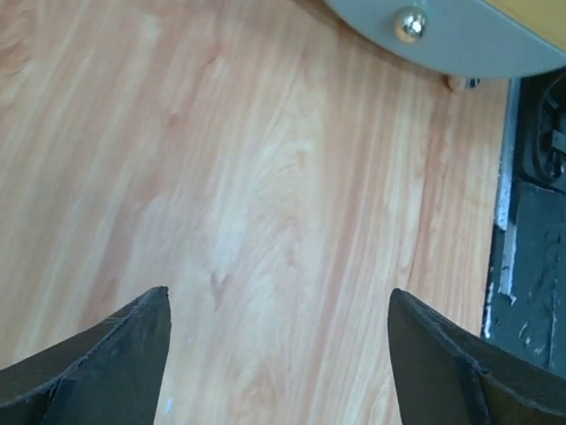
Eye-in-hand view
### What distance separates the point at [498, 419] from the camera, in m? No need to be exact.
0.07 m.

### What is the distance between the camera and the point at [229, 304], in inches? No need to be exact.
12 in.

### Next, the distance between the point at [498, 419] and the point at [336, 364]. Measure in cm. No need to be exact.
26 cm.

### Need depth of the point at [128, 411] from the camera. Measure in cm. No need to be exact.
10 cm.

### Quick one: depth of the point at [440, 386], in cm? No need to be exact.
10 cm.

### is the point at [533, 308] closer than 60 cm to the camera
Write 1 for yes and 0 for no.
1

